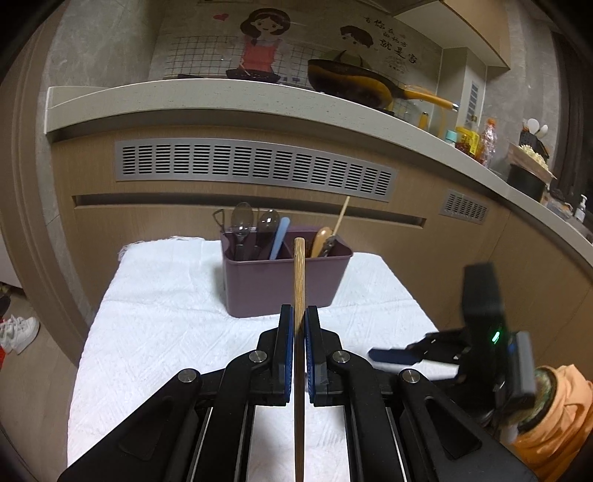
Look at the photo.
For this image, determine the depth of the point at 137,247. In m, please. 0.396 metres
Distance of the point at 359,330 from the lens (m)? 0.346 metres
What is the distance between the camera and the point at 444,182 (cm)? 49.9 centimetres
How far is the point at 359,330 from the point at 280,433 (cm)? 20.9 centimetres
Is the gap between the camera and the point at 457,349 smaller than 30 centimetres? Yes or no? yes
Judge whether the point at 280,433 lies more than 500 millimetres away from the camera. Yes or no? no
